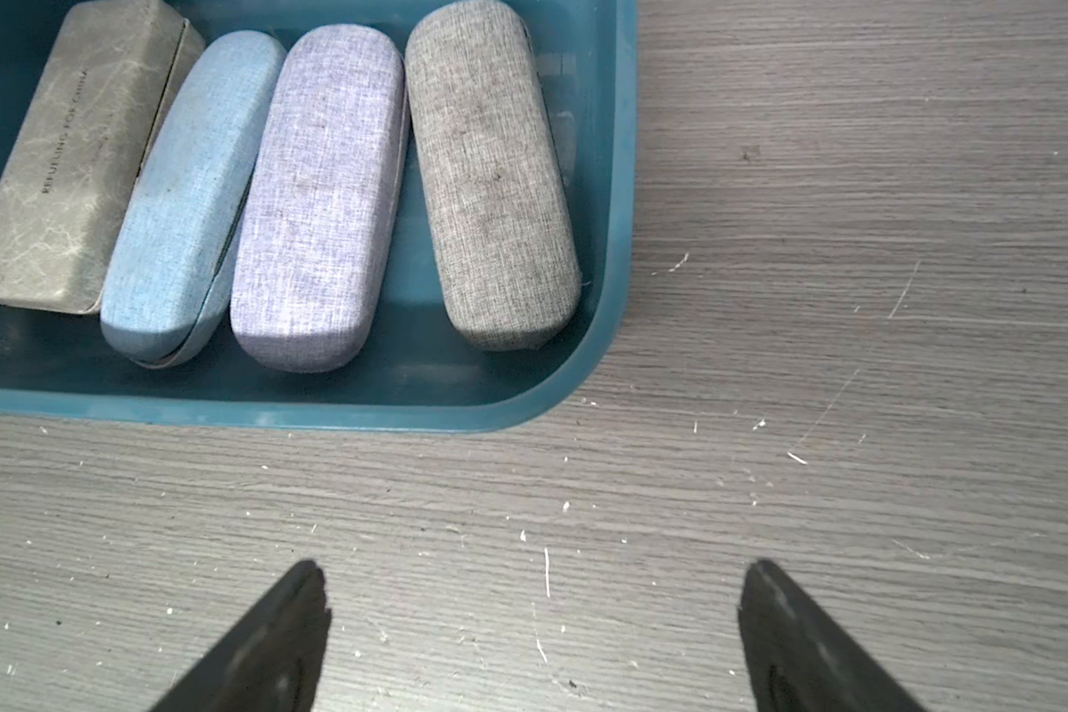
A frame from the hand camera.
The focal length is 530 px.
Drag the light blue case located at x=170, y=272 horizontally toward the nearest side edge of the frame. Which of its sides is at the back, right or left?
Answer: Right
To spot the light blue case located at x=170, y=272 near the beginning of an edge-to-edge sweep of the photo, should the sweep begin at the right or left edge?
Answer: Left
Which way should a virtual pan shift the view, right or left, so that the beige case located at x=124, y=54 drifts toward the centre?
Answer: Left
